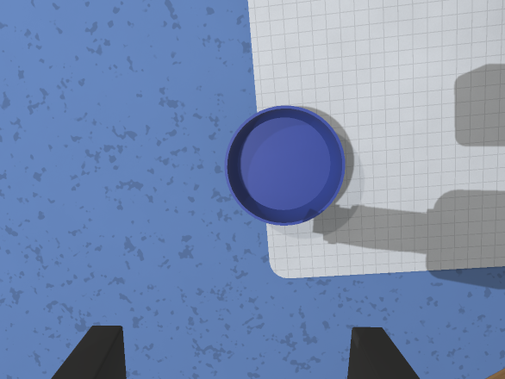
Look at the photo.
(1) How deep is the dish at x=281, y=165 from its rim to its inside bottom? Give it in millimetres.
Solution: 17
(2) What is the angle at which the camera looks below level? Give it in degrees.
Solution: 81
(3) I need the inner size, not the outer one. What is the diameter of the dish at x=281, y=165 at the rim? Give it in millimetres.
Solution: 70
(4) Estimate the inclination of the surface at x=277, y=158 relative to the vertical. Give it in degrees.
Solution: 90
